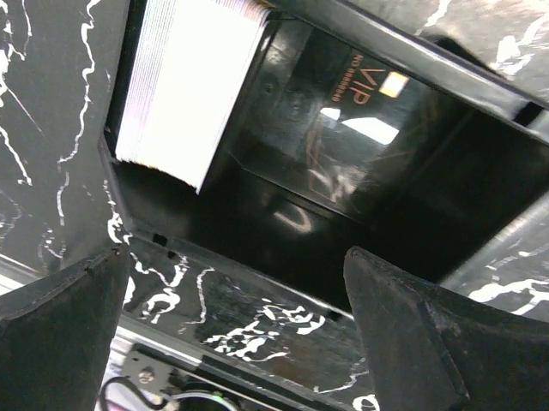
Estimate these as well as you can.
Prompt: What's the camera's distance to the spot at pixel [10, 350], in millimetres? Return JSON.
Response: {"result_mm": 69}

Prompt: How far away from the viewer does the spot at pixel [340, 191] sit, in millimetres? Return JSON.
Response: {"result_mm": 226}

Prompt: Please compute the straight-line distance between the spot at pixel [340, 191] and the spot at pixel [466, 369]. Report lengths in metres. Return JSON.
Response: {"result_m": 0.158}

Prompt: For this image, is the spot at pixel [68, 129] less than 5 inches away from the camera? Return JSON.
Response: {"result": false}

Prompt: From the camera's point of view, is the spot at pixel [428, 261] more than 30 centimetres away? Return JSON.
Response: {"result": false}

